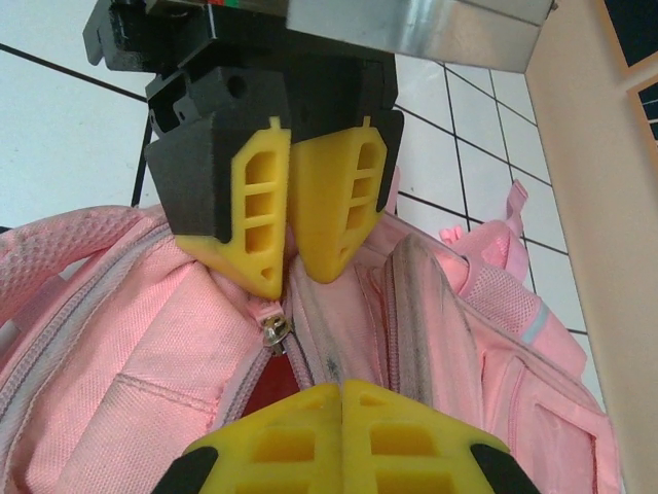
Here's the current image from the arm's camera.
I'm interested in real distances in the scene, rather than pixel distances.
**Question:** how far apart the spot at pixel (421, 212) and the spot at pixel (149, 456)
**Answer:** 11.9in

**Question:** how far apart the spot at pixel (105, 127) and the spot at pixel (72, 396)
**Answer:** 6.5in

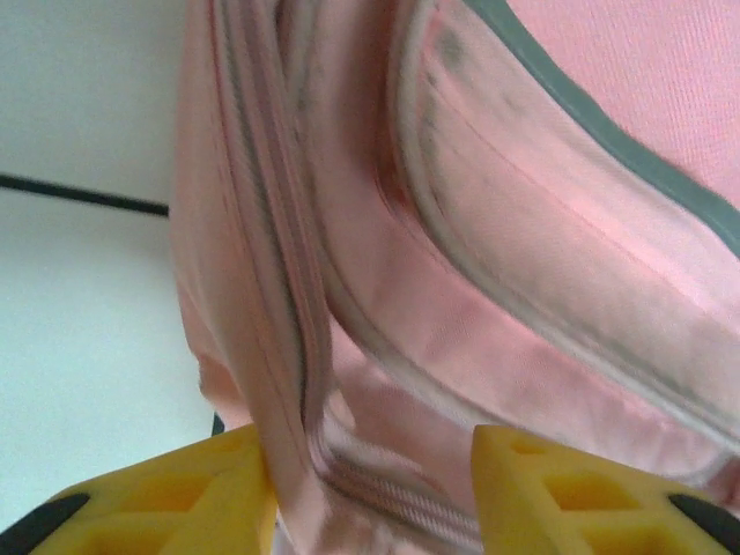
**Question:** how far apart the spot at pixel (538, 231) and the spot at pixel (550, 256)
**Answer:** 0.3in

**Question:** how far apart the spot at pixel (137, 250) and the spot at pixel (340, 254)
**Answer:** 2.8in

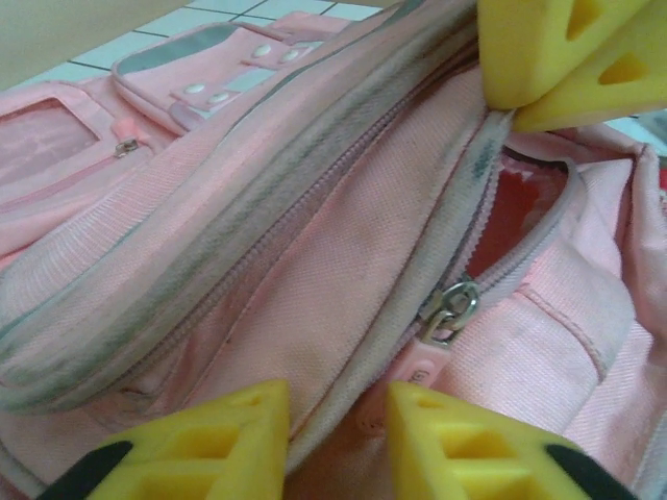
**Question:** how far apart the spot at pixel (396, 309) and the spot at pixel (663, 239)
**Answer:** 4.6in

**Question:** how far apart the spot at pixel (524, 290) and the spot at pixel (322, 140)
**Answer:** 2.6in

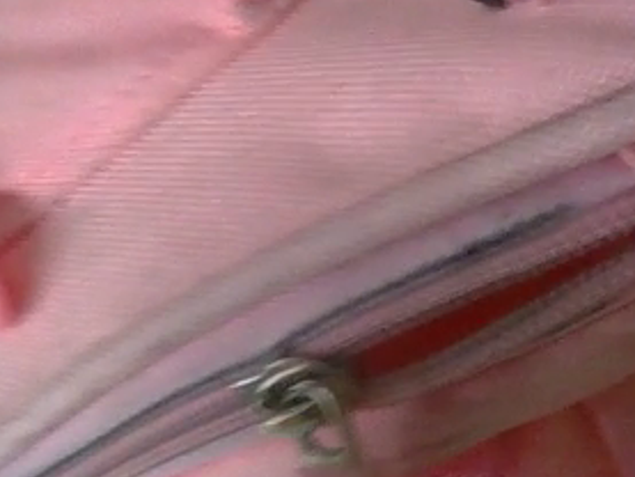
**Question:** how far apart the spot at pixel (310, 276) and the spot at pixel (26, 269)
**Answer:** 1.7in

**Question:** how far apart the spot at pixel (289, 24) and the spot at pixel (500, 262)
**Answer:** 1.6in

